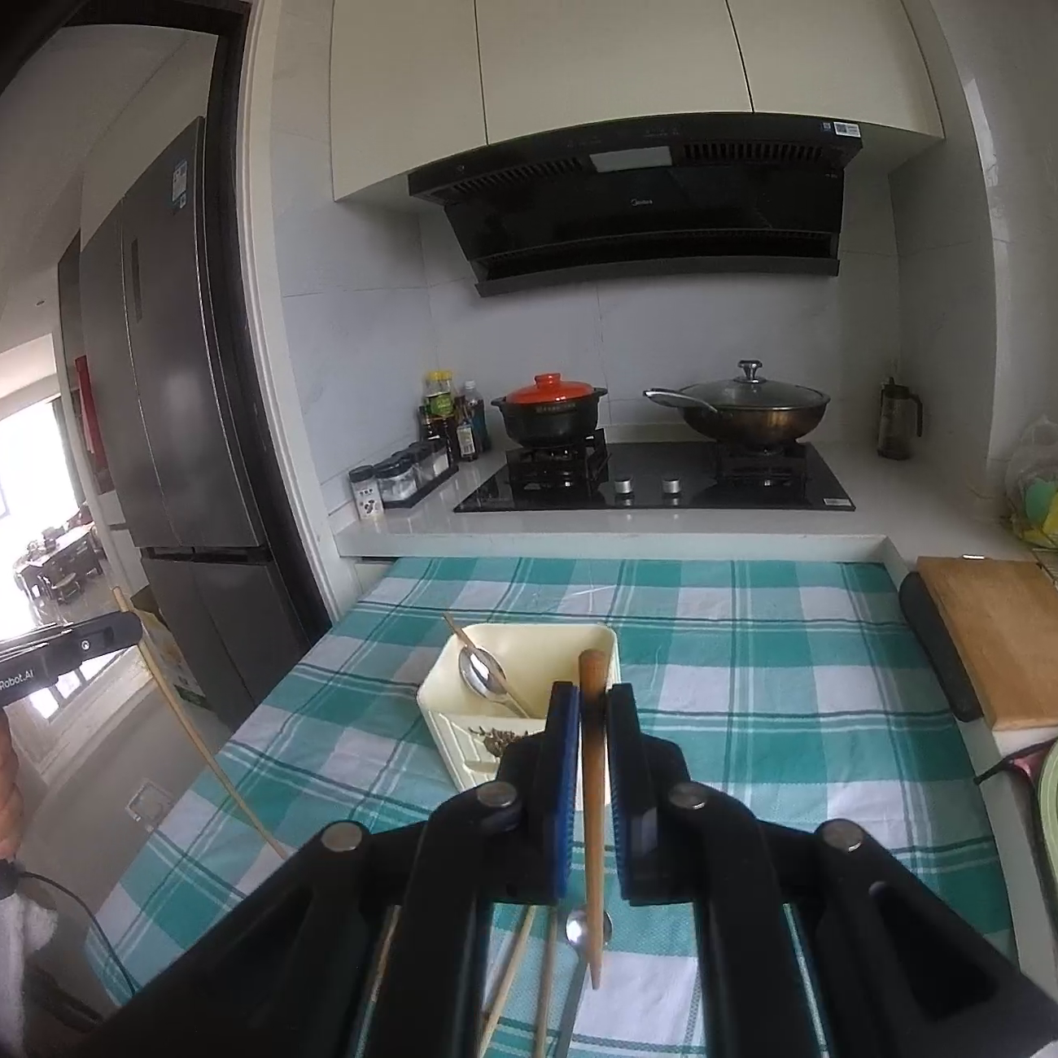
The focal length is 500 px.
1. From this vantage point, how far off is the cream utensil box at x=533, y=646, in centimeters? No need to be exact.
Its depth is about 49 centimeters.
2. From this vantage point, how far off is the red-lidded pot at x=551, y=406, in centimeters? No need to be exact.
Its depth is about 97 centimeters.
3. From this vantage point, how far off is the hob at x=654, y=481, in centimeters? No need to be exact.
Its depth is about 97 centimeters.
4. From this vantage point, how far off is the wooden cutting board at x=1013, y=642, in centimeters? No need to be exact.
Its depth is about 40 centimeters.
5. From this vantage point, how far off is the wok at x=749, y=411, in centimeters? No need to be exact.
Its depth is about 83 centimeters.
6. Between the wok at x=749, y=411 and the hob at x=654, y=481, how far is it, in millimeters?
My estimate is 239 millimeters.
